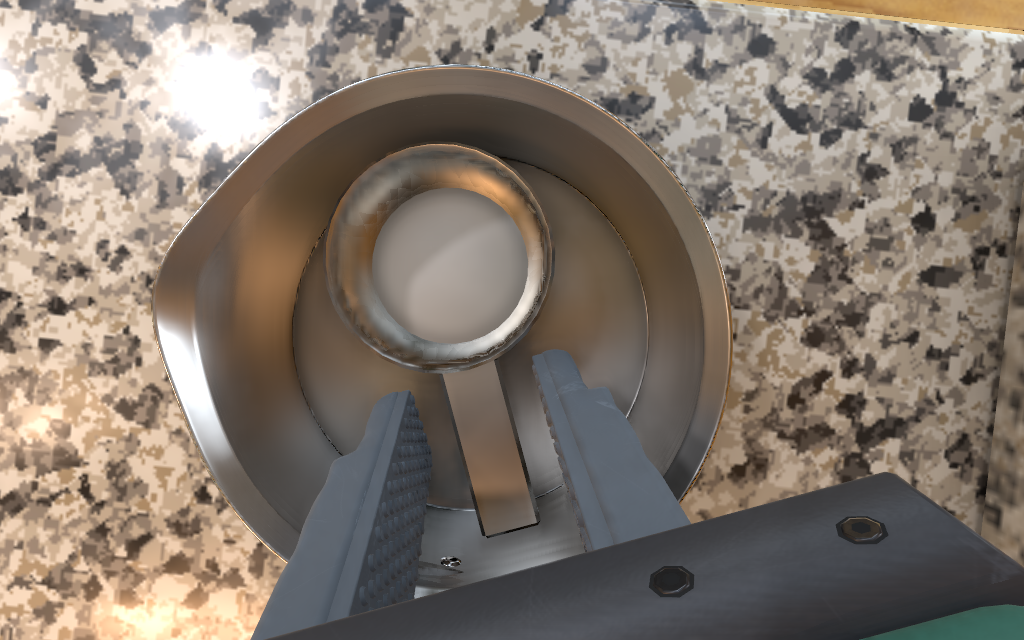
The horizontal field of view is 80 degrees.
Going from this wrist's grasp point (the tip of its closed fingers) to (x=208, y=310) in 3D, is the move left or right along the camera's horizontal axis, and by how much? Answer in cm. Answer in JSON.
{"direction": "left", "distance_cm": 7.0}

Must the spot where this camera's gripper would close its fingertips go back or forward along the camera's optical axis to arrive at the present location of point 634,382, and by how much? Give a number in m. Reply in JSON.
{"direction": "forward", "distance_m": 0.033}

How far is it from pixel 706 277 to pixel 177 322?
5.27 inches

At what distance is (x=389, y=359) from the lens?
17.7cm

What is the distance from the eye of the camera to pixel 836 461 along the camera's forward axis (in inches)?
8.78

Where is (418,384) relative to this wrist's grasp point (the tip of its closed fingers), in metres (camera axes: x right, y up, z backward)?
(-0.024, 0.004, -0.033)

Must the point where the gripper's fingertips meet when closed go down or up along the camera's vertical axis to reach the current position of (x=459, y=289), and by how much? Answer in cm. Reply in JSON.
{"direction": "up", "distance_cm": 3.7}

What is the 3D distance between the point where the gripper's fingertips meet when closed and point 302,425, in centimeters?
6.5

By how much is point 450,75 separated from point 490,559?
13.2 centimetres

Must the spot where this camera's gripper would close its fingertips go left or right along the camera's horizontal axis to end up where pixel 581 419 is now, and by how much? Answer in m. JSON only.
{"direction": "right", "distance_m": 0.024}

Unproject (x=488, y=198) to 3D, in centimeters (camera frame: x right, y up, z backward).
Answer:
(-0.8, 4.2, -21.1)

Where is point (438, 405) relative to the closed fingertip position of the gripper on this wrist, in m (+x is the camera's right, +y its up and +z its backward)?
(-0.017, -0.004, -0.033)

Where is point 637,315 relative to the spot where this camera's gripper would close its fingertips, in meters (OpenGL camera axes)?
(0.054, 0.028, -0.033)

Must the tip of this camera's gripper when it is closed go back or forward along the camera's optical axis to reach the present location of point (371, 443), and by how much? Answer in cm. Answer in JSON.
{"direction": "back", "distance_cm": 3.7}

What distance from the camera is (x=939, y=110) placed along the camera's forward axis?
221mm

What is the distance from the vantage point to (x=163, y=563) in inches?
8.73

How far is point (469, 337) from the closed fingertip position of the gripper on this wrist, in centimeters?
3.5

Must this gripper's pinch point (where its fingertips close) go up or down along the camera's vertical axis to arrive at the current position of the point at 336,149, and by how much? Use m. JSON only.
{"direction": "up", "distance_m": 0.074}

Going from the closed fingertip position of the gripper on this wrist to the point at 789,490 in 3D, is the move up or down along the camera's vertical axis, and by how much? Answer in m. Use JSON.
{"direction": "down", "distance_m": 0.036}

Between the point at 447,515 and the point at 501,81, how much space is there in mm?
142
